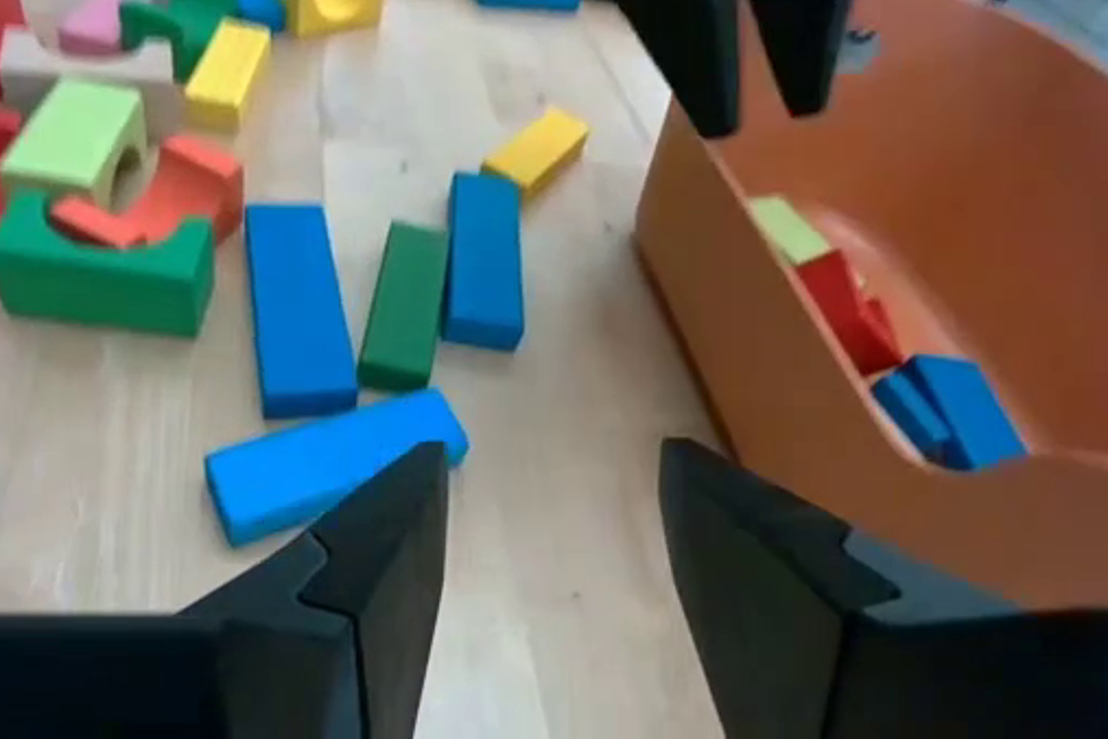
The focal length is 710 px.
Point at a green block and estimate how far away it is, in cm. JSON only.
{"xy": [403, 322], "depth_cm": 24.4}
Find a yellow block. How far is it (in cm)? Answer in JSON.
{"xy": [232, 62], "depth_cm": 31.8}
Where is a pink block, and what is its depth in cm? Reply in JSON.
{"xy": [88, 36], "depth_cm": 30.7}
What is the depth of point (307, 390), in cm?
21.5
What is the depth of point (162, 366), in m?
0.22
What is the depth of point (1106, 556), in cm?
13.5
